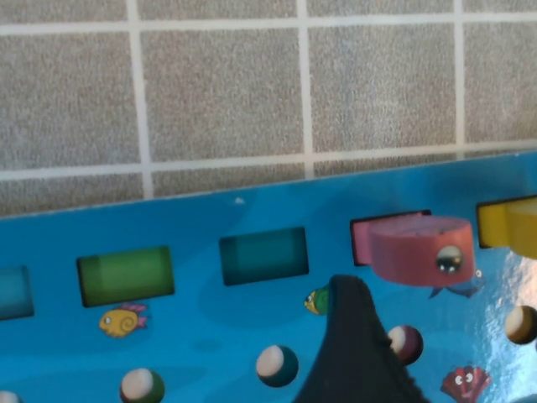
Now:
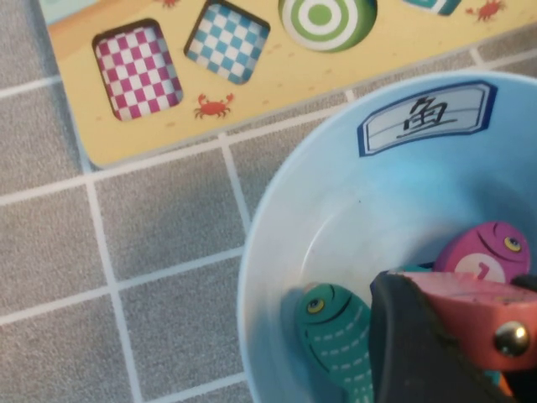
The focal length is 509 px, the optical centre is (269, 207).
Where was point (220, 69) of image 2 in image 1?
out of view
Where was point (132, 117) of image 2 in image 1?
out of view
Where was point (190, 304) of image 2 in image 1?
out of view
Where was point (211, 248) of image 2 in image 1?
out of view
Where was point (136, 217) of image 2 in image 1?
out of view
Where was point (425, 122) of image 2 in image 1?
out of view
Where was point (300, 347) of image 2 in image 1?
out of view
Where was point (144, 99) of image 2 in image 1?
out of view
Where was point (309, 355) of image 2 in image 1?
out of view
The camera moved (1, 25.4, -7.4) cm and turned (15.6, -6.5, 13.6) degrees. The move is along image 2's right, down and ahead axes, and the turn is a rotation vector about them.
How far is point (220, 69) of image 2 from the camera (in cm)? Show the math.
Same point in image 1: out of view, so can't triangulate
Estimated depth ≈ 18.2 cm
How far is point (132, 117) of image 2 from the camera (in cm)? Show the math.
Same point in image 1: out of view, so can't triangulate
Estimated depth ≈ 17.8 cm
